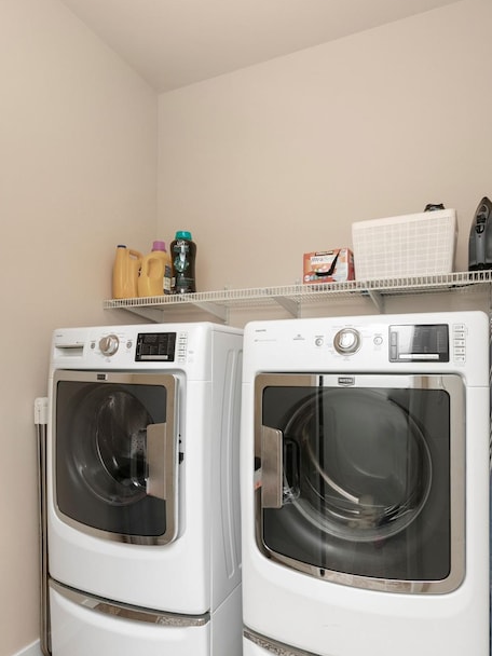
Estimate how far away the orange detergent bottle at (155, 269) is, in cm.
226.6
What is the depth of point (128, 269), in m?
2.238
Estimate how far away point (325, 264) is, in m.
1.855
